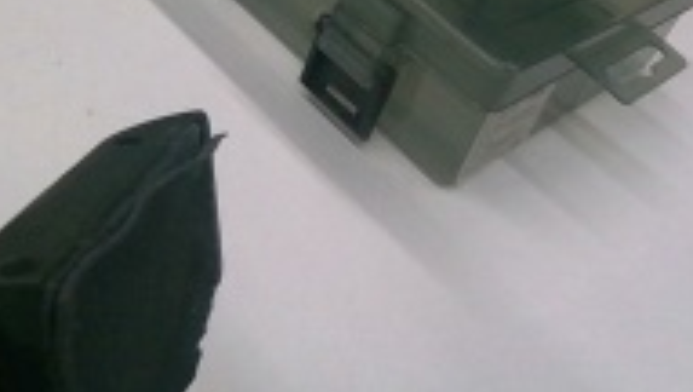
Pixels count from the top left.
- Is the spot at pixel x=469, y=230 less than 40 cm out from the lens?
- yes
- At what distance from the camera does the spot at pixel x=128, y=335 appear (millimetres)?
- About 76 mm from the camera.
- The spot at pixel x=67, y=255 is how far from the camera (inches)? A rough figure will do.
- Its depth is about 3 in.
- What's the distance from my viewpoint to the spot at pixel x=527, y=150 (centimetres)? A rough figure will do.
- It's about 24 cm away.
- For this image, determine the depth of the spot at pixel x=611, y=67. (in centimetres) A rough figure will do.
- Its depth is about 22 cm.
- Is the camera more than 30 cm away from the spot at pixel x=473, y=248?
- no
